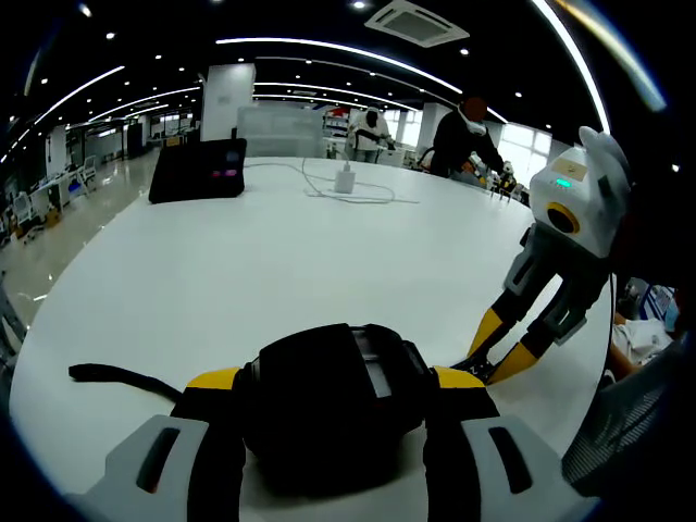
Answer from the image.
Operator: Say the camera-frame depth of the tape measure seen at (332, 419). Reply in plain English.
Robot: The tape measure seen at (332, 419) sits 6.6 cm from the camera.
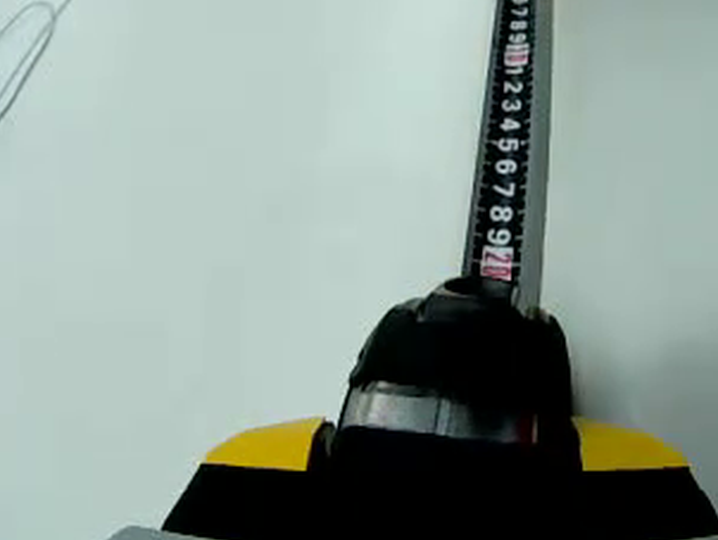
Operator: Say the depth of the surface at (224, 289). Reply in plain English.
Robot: The surface at (224, 289) sits 21.2 cm from the camera.
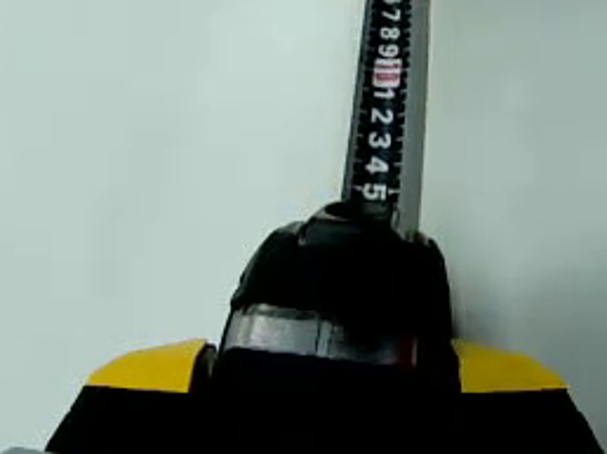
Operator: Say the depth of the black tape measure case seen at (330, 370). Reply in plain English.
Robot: The black tape measure case seen at (330, 370) sits 8.4 cm from the camera.
